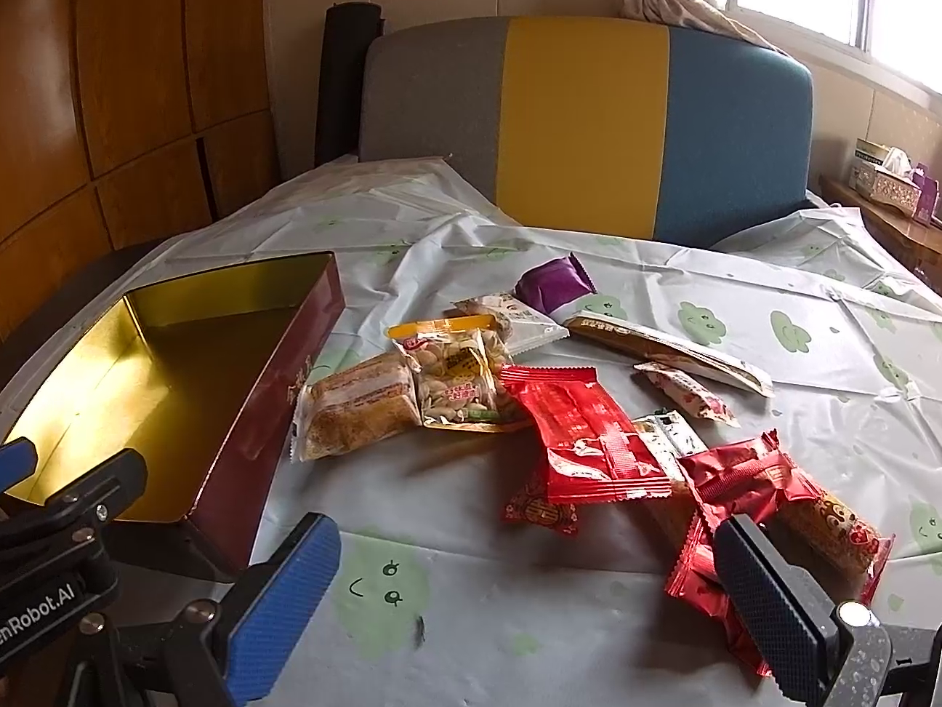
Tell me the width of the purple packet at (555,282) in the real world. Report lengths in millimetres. 38
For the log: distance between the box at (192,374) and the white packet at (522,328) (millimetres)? 284
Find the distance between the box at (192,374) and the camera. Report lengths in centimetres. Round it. 30
